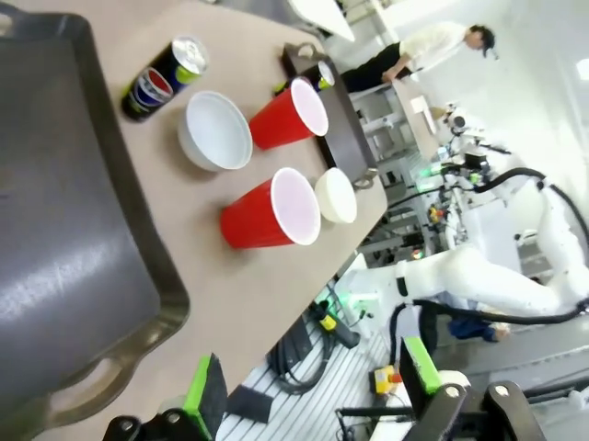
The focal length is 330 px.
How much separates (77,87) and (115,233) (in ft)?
0.59

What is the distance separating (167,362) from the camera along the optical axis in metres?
0.36

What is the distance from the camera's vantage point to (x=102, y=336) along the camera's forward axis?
29.2 centimetres

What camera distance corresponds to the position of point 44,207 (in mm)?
263

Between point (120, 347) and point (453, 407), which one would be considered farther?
point (120, 347)

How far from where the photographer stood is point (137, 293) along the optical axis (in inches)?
13.41

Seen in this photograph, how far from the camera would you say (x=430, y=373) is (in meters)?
0.10

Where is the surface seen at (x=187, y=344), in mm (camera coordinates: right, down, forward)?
(-125, 145, 387)

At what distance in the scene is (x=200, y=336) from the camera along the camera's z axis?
16.05 inches

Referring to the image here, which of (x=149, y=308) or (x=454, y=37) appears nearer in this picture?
(x=149, y=308)

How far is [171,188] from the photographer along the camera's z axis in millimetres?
423

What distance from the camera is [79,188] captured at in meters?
0.30

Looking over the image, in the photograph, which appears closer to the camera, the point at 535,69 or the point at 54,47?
the point at 54,47

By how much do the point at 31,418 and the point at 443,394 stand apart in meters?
0.32

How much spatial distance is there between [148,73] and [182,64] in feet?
0.15

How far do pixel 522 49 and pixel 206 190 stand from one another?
441.1cm

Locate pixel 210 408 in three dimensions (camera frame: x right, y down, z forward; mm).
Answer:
(-26, 62, 101)

